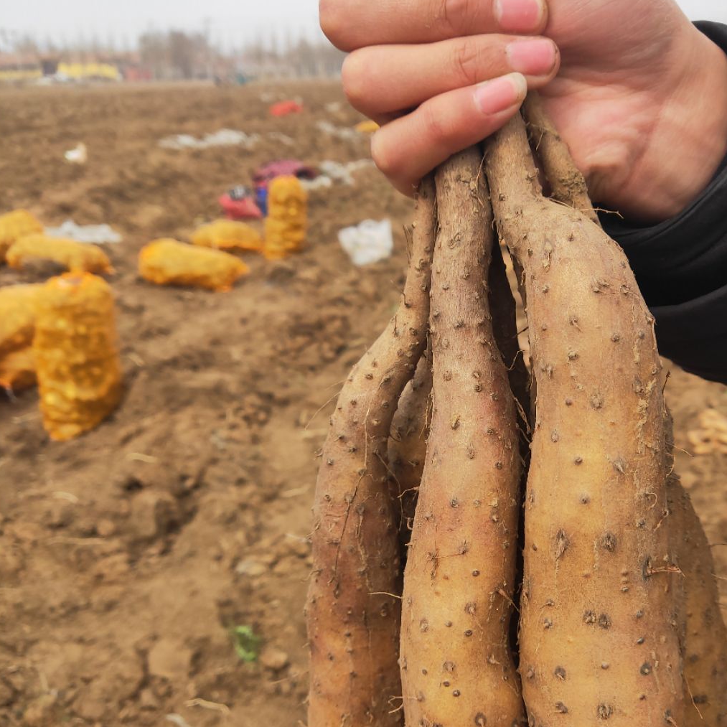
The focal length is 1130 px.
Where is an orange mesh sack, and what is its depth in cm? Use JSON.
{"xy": [77, 354], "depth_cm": 396.2}
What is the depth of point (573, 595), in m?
1.32
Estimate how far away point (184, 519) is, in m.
3.57
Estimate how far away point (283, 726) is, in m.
2.74
